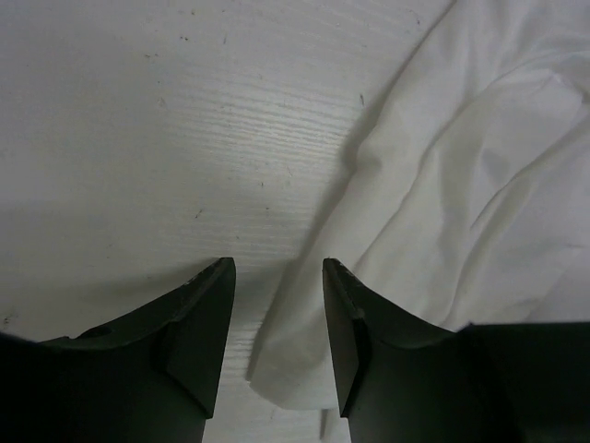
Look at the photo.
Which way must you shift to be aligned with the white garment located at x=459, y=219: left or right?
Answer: right
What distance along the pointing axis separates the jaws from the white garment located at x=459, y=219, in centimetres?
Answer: roughly 4.8 cm
